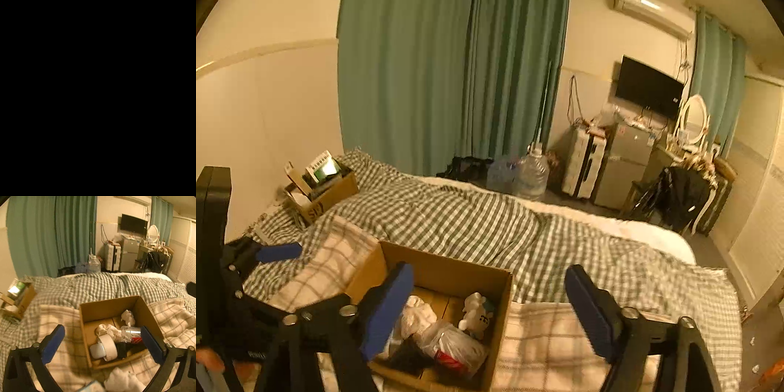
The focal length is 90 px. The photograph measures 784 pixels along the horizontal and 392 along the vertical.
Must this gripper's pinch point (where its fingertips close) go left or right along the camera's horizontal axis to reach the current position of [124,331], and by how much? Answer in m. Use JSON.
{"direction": "right", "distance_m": 0.075}

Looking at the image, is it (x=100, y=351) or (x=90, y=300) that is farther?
(x=90, y=300)

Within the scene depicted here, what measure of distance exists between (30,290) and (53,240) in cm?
178.4

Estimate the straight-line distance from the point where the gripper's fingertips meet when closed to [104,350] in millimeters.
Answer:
127

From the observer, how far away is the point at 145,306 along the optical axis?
0.285 m

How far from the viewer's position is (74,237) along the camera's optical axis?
1.830 metres

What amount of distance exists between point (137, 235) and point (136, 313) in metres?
2.363

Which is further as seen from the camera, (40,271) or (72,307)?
(40,271)

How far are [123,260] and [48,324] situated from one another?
1990mm

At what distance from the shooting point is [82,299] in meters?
0.375

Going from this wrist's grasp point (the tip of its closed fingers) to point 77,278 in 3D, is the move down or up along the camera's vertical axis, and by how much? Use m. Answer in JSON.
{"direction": "up", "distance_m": 0.128}

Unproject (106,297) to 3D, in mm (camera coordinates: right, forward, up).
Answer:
(38, 430, -16)

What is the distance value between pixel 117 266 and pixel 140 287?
5.345ft

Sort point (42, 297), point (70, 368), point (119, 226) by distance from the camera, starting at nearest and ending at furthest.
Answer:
point (70, 368)
point (42, 297)
point (119, 226)

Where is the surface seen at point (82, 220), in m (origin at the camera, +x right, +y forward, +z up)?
(-0.365, 1.616, 1.691)

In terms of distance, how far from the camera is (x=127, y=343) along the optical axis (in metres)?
0.243

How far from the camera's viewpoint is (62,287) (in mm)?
412

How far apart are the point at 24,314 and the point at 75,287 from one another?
0.956ft

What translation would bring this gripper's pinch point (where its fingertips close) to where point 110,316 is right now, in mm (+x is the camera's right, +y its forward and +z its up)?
(43, 224, -46)

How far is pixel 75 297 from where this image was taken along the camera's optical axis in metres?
0.370

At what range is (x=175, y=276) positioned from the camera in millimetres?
1947

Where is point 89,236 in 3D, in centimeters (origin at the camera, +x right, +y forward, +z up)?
(-21.3, 190.8, 136.6)

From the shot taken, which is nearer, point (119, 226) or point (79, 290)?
point (79, 290)

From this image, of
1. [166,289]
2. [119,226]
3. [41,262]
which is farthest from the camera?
[119,226]

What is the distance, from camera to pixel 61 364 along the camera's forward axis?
177mm

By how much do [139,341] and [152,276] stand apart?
2.322 ft

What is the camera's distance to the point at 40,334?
0.237 m
